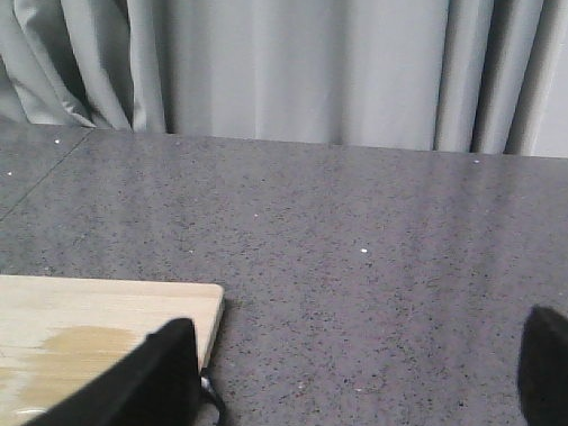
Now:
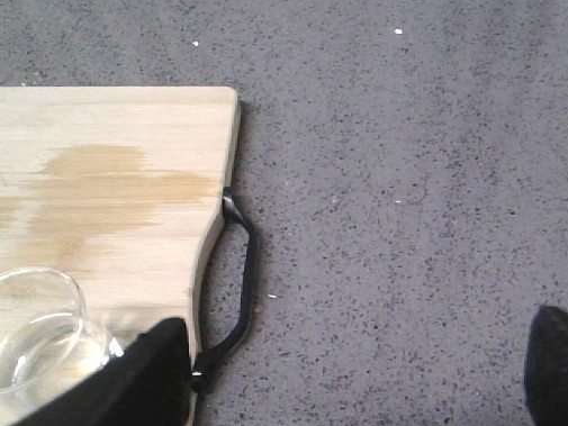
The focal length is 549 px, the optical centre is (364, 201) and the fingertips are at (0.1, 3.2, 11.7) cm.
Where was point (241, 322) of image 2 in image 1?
out of view
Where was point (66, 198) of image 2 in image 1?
[58, 371]
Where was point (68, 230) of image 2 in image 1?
[53, 399]
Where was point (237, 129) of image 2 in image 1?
[219, 321]
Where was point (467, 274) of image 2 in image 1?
out of view
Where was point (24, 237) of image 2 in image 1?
[11, 403]
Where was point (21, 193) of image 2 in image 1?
[17, 365]
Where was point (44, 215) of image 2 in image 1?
[34, 384]
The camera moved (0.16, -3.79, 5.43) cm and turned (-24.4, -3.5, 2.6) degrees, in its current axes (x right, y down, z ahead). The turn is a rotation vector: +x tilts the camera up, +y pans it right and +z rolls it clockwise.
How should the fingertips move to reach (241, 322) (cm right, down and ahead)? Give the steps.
In image 1: out of view, so can't triangulate
Estimated depth ≈ 26.9 cm
Right of the camera = (x − centre x) × depth ÷ focal length = (241 − 364) × 26.9 ÷ 549 = -6.0 cm
Down from the camera = (y − centre y) × depth ÷ focal length = (322 − 201) × 26.9 ÷ 549 = 5.9 cm
Offset = (right, down, depth) − fingertips = (-6.0, 5.9, 26.9) − (0.1, 3.2, 11.7) = (-6.1, 2.7, 15.2) cm
Between the fingers? no
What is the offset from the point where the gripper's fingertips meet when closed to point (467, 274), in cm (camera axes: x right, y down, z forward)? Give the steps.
In image 1: out of view, so can't triangulate
Estimated depth ≈ 29.9 cm
Right of the camera = (x − centre x) × depth ÷ focal length = (467 − 364) × 29.9 ÷ 549 = 5.6 cm
Down from the camera = (y − centre y) × depth ÷ focal length = (274 − 201) × 29.9 ÷ 549 = 4.0 cm
Offset = (right, down, depth) − fingertips = (5.6, 4.0, 29.9) − (0.1, 3.2, 11.7) = (5.5, 0.8, 18.2) cm
Between the fingers? no
